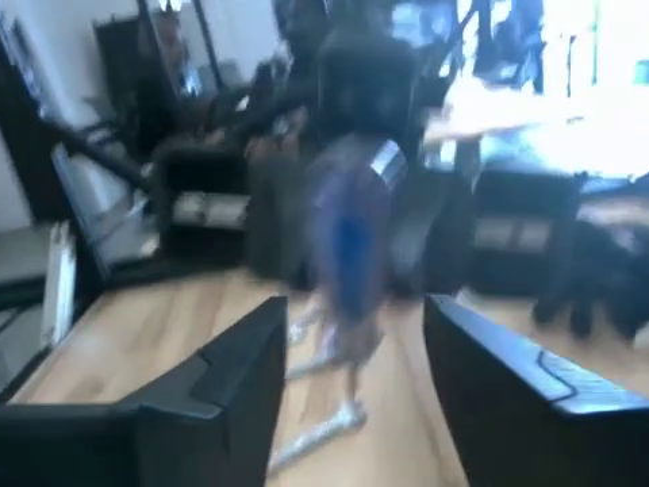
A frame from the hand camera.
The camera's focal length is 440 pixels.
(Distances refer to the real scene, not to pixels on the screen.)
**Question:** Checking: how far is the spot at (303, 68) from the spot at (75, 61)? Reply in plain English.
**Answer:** Looks like 388.9 centimeters.

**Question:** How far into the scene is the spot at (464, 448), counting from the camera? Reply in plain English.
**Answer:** Looks like 8.6 centimeters.

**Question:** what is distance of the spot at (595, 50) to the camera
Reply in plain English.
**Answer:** It's roughly 359.0 centimeters from the lens.

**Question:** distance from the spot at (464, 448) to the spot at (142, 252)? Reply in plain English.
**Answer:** About 68.9 centimeters.

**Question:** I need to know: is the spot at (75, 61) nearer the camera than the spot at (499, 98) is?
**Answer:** No.

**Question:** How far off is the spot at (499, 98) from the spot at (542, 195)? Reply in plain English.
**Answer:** That's roughly 209.0 centimeters.

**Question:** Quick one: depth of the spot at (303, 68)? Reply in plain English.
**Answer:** Its depth is about 24.7 centimeters.

